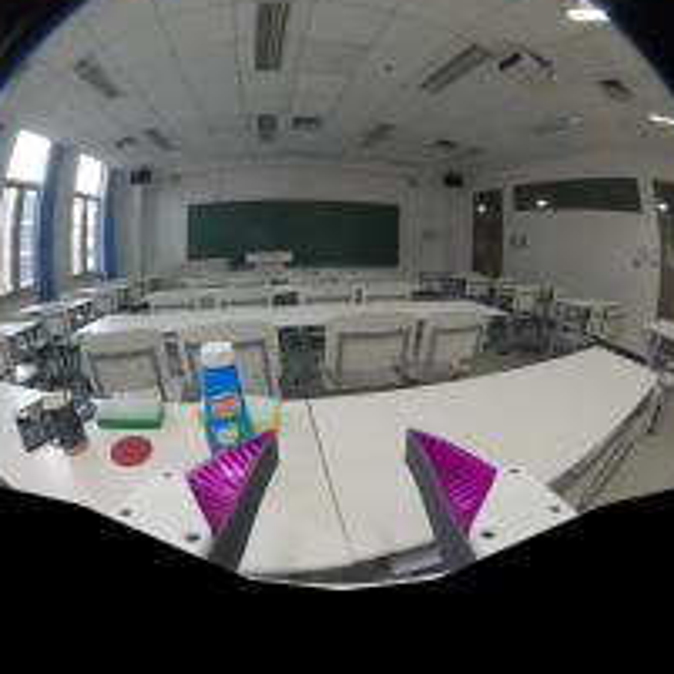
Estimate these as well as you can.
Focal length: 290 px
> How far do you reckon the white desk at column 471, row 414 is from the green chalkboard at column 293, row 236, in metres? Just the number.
5.67
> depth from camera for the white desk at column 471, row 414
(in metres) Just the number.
0.55
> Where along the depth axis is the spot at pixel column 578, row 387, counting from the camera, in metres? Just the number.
0.60
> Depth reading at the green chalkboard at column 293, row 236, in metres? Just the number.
5.65
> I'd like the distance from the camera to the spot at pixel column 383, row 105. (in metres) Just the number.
2.74
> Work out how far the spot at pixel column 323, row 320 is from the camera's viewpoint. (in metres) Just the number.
1.37
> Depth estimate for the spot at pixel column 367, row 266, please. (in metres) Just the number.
6.20
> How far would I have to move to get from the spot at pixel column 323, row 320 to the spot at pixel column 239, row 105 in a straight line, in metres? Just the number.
3.14
